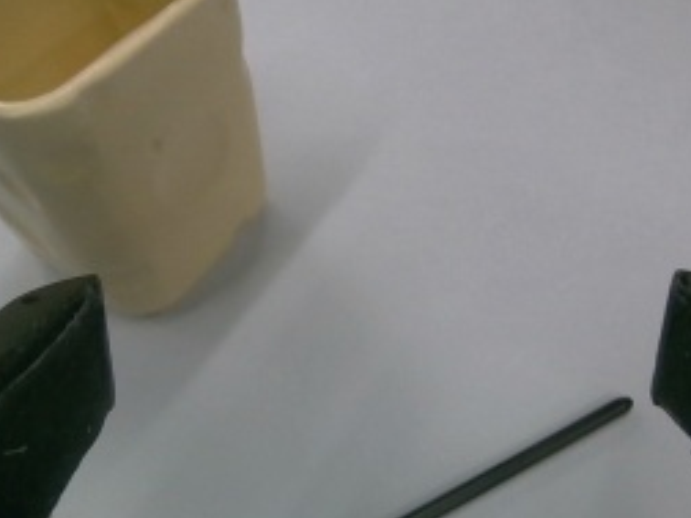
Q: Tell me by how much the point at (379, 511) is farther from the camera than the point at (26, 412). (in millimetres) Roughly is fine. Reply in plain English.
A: Around 120 mm deeper.
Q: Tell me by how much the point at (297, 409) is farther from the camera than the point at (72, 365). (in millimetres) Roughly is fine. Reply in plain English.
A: Around 127 mm deeper.
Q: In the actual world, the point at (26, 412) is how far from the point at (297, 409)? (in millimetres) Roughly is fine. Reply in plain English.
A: approx 142 mm
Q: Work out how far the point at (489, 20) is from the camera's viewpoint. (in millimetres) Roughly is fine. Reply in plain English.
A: About 315 mm from the camera.
